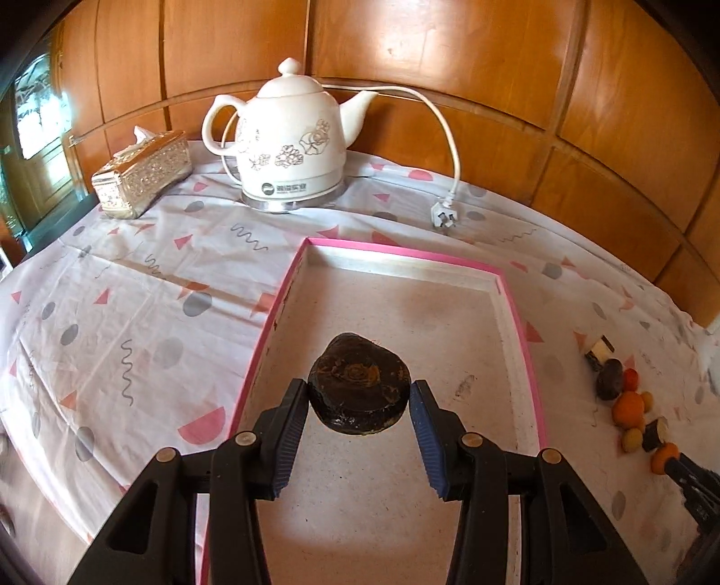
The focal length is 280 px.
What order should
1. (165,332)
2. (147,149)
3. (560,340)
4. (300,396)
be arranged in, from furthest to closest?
(147,149) > (560,340) > (165,332) > (300,396)

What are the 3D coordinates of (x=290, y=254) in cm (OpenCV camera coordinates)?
(-6.7, -5.9, 26.7)

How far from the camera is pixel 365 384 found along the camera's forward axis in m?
0.108

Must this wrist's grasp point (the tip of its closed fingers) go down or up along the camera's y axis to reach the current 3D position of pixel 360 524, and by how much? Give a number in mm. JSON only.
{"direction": "down", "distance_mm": 85}

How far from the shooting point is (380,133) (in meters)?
0.362

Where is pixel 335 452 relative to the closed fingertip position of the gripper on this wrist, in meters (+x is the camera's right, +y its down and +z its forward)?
(-0.013, 0.048, 0.021)

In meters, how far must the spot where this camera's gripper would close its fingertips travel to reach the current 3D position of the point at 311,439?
0.056

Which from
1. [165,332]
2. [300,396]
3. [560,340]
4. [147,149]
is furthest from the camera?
[147,149]

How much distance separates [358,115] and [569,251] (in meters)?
0.367

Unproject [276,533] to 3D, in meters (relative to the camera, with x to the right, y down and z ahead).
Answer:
(-0.045, 0.124, 0.114)

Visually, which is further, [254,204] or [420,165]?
[420,165]

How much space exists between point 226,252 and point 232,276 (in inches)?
1.67

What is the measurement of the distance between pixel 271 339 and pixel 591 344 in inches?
13.11

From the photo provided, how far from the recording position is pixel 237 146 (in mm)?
274

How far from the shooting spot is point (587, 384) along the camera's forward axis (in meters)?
0.198

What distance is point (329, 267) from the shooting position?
25.0 cm

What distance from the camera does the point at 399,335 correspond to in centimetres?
21.0

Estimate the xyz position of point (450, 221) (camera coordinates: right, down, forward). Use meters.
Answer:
(0.117, -0.116, 0.320)

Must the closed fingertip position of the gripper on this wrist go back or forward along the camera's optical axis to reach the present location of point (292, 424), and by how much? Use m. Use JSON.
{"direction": "back", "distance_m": 0.044}

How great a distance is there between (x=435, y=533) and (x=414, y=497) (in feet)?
0.094

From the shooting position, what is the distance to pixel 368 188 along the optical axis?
0.370 meters

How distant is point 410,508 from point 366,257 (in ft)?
0.656

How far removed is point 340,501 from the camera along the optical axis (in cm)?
13.2

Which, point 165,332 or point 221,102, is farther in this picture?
point 221,102

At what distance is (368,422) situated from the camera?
0.334ft

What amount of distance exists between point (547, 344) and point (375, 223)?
0.717 feet
